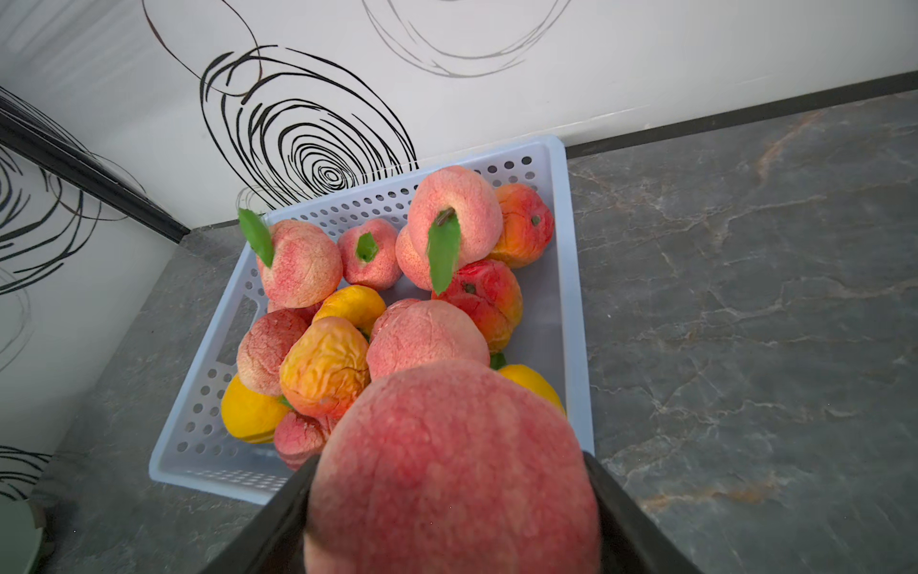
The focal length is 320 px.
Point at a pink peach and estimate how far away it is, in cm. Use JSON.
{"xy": [301, 280], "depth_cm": 26.7}
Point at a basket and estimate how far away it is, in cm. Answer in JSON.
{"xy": [199, 459], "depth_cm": 28.5}
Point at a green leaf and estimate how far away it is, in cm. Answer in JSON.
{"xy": [253, 228], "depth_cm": 24.9}
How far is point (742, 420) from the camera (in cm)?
19.6
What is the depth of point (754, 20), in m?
0.26
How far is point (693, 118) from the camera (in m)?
0.33
